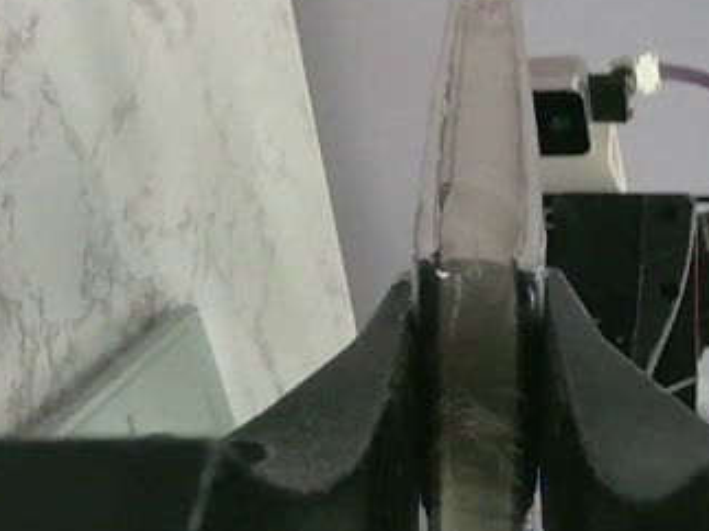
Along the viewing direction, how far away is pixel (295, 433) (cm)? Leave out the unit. 8.7
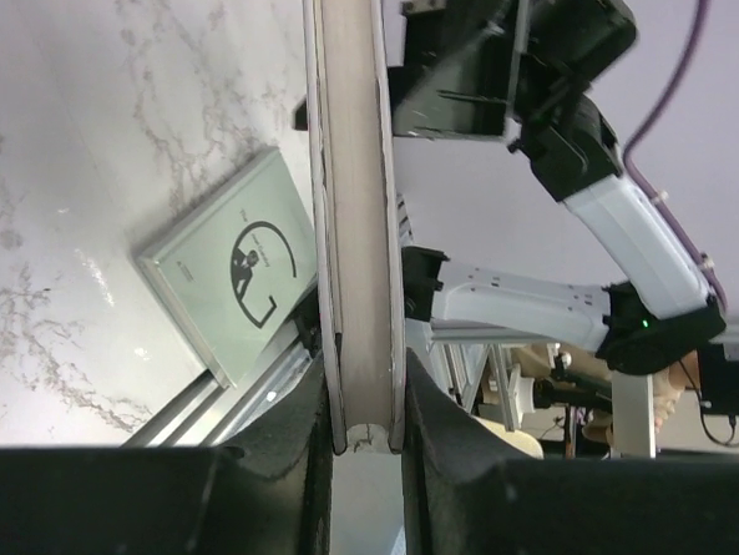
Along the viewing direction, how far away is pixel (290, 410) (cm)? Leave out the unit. 9.6
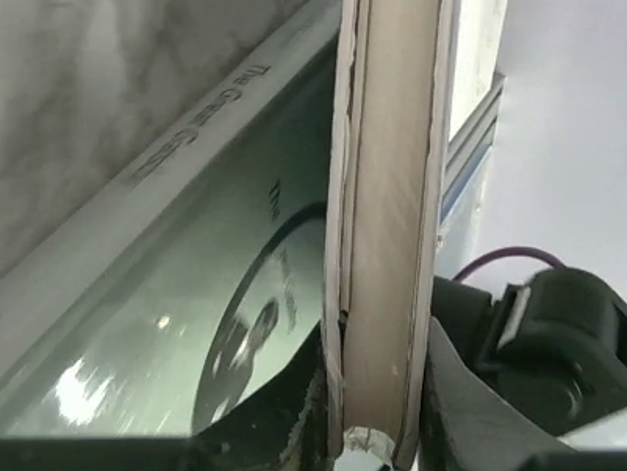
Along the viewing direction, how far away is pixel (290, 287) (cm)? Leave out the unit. 20.6
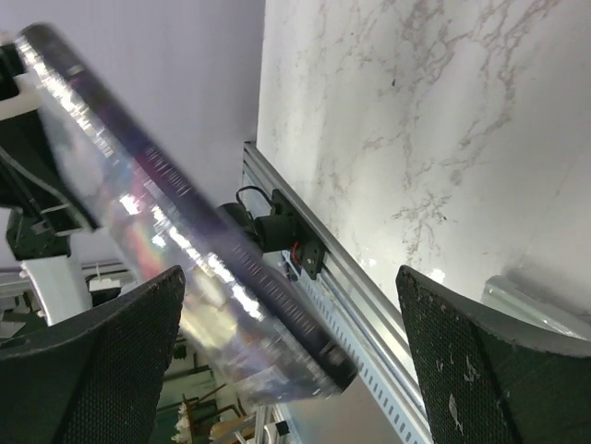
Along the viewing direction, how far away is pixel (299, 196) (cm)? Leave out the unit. 60.7
